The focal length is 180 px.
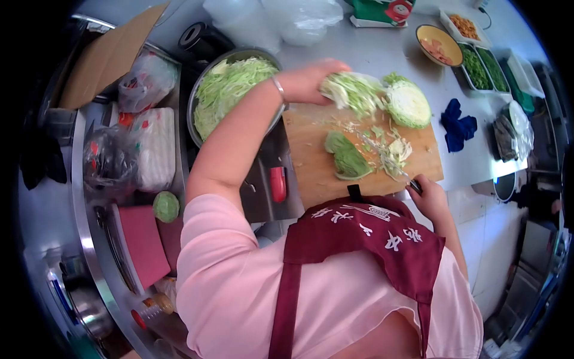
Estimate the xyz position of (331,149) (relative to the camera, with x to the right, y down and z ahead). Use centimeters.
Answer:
(9.1, -10.2, 48.2)

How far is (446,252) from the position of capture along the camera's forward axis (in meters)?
0.20

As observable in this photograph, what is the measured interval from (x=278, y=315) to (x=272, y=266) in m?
0.06

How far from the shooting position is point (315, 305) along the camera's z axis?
0.16m

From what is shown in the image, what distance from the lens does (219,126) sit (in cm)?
26.1

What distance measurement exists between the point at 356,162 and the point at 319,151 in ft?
0.46

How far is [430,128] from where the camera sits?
46.9 centimetres

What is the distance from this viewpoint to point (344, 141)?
17.85 inches

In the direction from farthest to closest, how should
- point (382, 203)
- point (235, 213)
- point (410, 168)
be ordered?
point (410, 168) → point (382, 203) → point (235, 213)

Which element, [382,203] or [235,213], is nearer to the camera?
[235,213]

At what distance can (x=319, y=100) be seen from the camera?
28.9 cm

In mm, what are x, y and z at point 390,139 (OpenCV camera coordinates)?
(287, -147, 501)

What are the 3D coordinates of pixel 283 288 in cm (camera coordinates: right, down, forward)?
(-1.4, 10.4, 16.8)

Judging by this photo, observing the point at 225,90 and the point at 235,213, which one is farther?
the point at 225,90

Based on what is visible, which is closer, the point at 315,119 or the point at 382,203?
the point at 382,203

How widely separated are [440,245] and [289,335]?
9.51 inches

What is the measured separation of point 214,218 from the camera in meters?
0.21

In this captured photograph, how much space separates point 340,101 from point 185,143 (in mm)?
580

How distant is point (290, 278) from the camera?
0.587 ft

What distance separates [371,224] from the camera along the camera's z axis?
0.808 ft

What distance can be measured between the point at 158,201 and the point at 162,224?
20.8 centimetres

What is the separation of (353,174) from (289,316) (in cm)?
40.5

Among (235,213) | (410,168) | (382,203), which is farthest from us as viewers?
(410,168)
